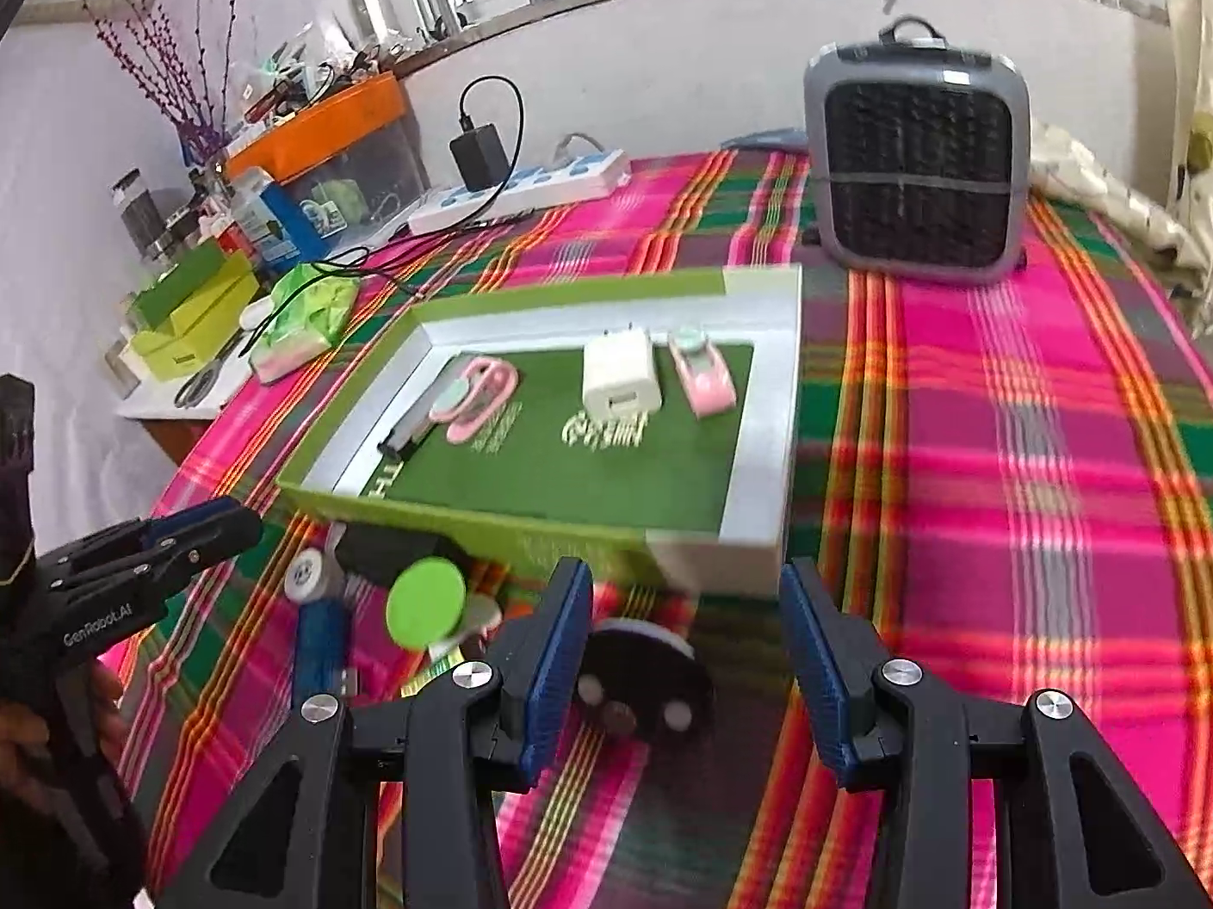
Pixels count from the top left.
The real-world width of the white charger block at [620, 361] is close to 3 centimetres.
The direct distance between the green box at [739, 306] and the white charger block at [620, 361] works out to 7 centimetres.
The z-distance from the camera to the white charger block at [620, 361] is 23 centimetres.
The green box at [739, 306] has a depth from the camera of 25 centimetres.
